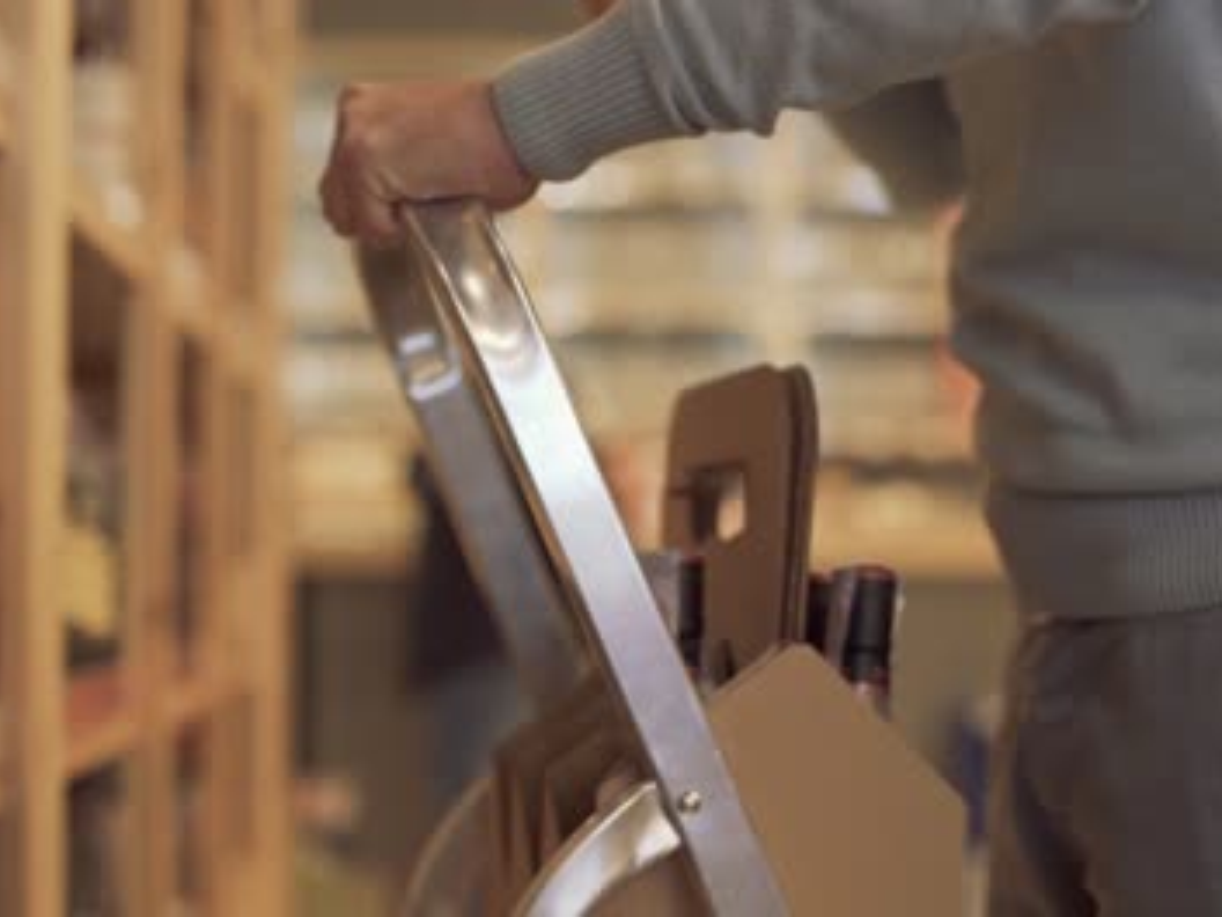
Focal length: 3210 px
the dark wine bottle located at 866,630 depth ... 1595 mm.
